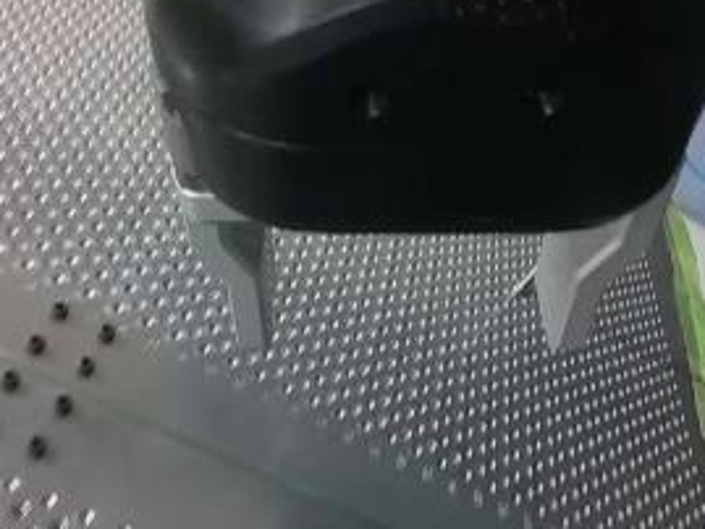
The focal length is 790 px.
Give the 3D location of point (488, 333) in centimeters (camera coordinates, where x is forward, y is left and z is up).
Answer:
(67.6, -11.6, -5.9)

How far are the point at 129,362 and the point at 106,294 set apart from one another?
5.4cm

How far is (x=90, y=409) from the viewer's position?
439 mm

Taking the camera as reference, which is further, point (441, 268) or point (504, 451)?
point (441, 268)

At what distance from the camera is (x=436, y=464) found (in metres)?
0.537

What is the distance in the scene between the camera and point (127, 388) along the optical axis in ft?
1.511

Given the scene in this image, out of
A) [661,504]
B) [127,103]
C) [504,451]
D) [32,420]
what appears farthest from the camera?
[127,103]

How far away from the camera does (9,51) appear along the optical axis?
2.087 ft

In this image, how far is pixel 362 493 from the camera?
0.488 meters

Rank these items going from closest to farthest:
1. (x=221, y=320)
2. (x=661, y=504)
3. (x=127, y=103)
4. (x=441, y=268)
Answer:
(x=221, y=320) < (x=661, y=504) < (x=127, y=103) < (x=441, y=268)

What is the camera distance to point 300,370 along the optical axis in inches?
21.24

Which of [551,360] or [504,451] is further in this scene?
[551,360]

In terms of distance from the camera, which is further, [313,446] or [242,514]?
[313,446]

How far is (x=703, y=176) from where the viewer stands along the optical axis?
1.247m

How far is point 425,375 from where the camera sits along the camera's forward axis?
59.8 cm

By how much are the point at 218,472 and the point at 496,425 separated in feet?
0.771

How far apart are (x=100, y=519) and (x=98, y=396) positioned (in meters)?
0.077

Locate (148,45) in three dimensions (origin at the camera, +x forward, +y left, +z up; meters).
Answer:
(0.743, 0.188, 0.201)

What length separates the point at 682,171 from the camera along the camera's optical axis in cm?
123.9

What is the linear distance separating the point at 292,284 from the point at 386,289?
9.0 centimetres

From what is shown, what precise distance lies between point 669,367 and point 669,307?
4.43 inches

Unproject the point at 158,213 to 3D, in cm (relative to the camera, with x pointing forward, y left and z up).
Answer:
(58.5, 14.2, 3.7)

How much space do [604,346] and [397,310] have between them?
231 mm
